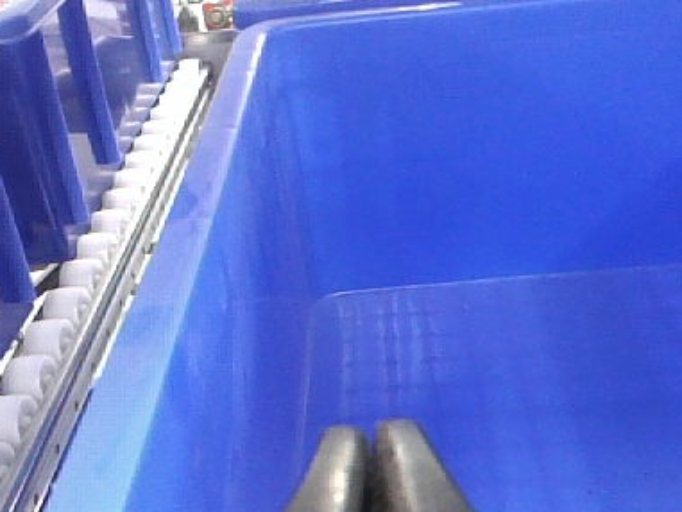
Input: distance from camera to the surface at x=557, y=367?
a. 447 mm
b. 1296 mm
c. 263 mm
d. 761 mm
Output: a
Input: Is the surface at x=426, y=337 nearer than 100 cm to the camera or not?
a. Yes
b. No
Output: a
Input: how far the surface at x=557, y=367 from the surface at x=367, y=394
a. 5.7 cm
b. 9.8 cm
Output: b
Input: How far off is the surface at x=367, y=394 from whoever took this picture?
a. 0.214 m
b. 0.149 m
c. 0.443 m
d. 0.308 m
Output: c
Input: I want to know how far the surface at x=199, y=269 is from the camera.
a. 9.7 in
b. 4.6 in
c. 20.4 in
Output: a
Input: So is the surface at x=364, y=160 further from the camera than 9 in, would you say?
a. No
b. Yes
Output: b
